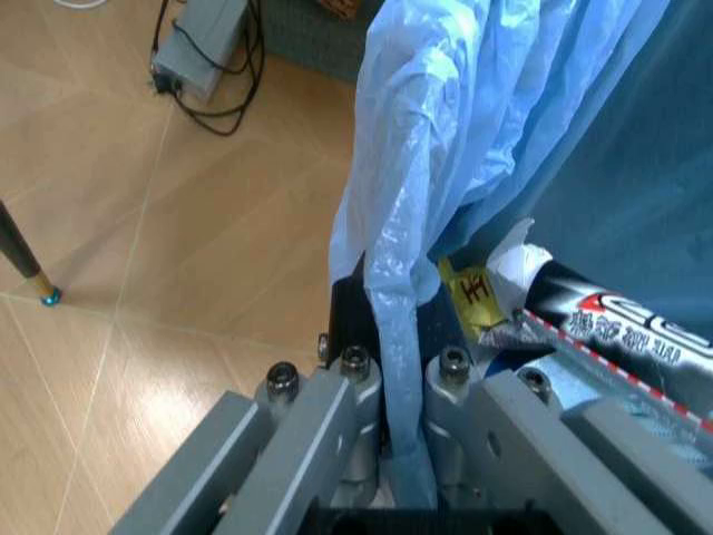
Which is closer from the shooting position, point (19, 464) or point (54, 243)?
point (19, 464)

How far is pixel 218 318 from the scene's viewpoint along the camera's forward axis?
805mm

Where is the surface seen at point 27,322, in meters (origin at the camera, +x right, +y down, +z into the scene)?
(-0.652, 0.079, 0.712)

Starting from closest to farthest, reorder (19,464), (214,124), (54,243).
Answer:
(19,464) → (54,243) → (214,124)

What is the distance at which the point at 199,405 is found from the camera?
749mm

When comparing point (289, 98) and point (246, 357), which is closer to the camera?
point (246, 357)

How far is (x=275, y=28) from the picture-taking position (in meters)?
0.974

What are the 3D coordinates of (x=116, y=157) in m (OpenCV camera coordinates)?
(-0.562, -0.196, 0.844)

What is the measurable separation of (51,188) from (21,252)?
24.9 centimetres

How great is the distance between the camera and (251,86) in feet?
3.214

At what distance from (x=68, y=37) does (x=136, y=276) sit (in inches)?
20.38

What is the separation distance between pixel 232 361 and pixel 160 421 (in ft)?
0.524

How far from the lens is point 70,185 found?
0.802m

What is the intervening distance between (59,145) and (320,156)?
602mm

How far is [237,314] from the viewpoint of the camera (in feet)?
2.680

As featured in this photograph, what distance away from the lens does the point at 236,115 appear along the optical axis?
945 millimetres

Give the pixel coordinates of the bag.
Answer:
(402, 256)

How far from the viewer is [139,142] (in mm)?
867
